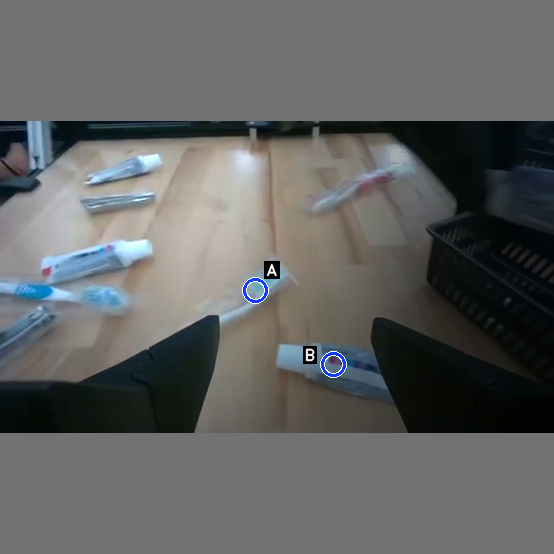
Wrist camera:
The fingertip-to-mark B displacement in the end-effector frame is 1.0 inches to the right, 2.1 inches down and 1.9 inches forward.
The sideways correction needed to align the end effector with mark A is 1.0 inches to the left.
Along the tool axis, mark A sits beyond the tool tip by 4.4 inches.
